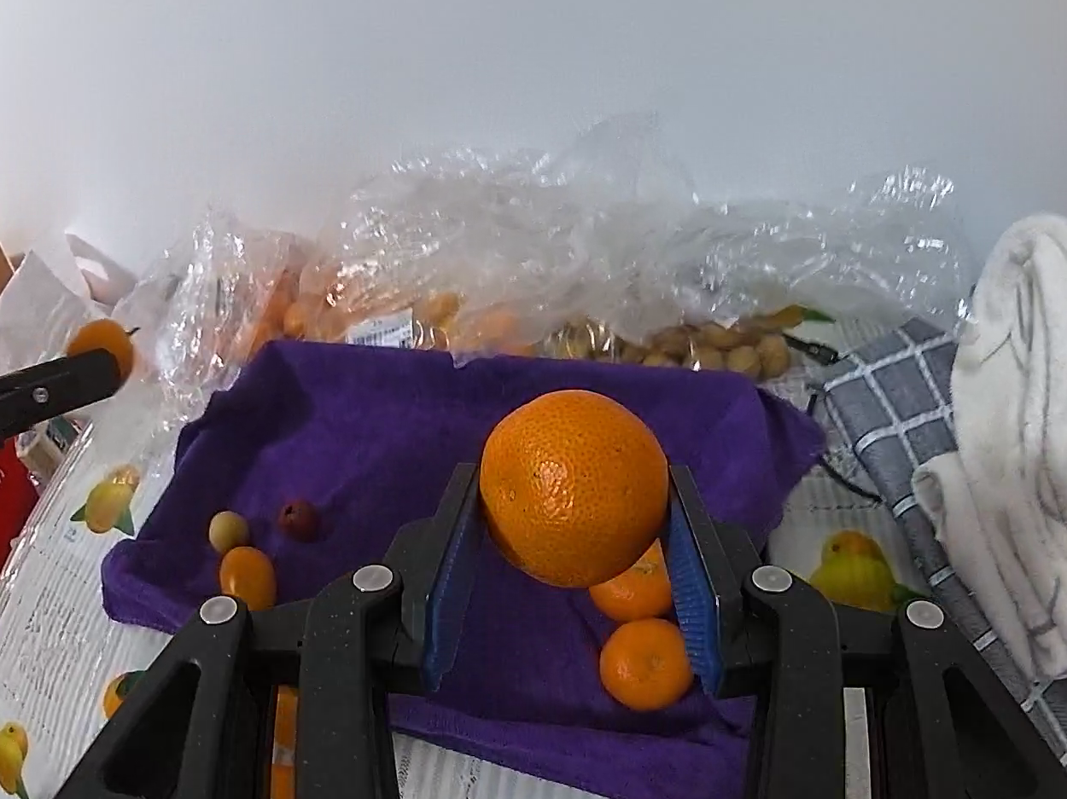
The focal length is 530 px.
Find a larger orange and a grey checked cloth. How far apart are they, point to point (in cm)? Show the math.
Larger orange: at (573, 471), depth ~ 10.0 cm
Grey checked cloth: at (886, 394), depth ~ 26.0 cm
Difference across the image ~ 17.9 cm
Depth difference = 26.0 - 10.0 = 16.0 cm
Straight-line distance = sqrt(difference across the image**2 + depth difference**2) = sqrt(17.9**2 + 16.0**2) = 24.0 cm
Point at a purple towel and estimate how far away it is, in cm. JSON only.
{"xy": [364, 432], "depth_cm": 31.3}
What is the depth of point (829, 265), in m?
0.251
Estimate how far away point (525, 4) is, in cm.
29.4
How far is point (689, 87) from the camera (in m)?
0.317
